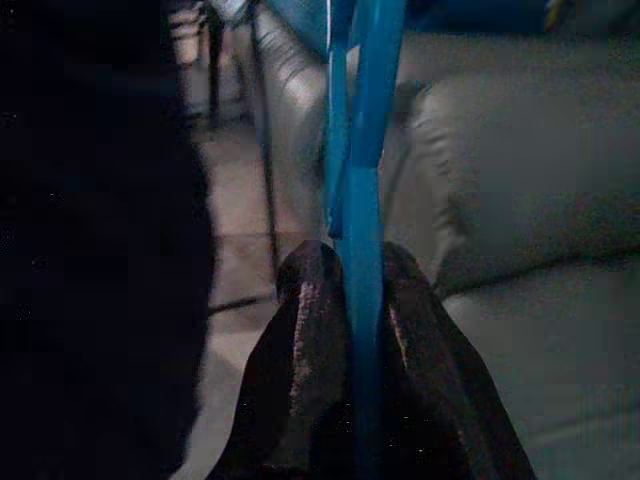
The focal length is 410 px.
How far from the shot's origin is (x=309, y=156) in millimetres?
743

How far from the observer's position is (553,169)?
388 mm

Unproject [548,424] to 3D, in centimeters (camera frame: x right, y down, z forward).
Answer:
(18.2, 15.0, 32.1)

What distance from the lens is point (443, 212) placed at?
0.386 meters

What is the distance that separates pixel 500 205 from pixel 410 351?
0.350 m

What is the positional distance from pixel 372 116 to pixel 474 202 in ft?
1.068

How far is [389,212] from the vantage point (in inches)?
21.91

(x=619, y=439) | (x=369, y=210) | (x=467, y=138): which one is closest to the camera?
(x=369, y=210)

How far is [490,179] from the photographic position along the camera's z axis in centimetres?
37.5

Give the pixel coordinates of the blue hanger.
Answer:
(362, 150)

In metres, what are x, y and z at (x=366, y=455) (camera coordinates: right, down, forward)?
(0.007, 0.036, 0.066)

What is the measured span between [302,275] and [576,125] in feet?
1.478

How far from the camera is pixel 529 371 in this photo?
1.146 feet

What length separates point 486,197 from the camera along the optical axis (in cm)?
37.2

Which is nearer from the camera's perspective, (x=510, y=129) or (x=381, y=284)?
(x=381, y=284)

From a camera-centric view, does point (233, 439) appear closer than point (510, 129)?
Yes

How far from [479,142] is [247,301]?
0.587m

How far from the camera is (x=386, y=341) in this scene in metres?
0.067
